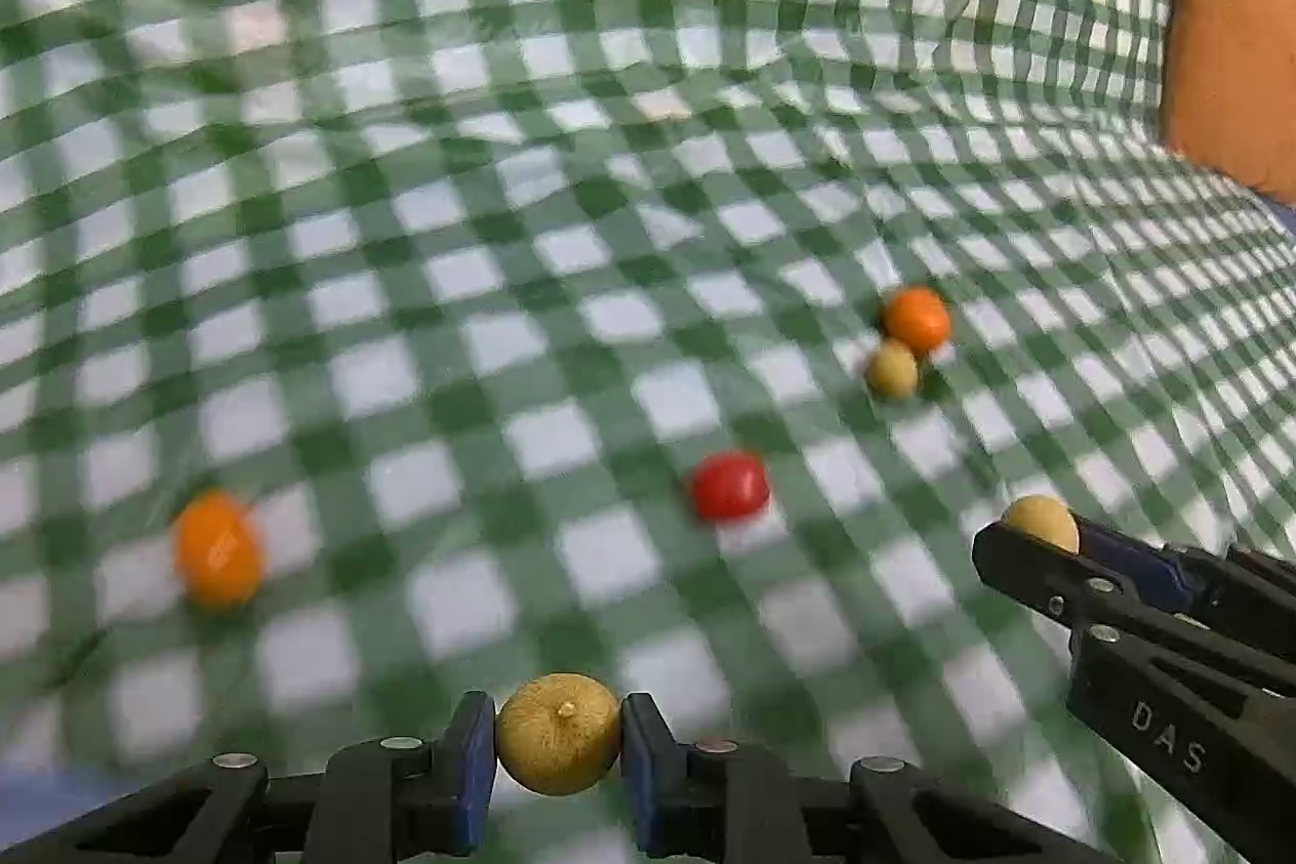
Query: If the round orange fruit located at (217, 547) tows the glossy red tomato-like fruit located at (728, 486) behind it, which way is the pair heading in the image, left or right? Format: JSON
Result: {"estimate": "left"}
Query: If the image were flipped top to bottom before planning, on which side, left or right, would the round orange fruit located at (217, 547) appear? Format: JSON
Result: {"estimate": "left"}
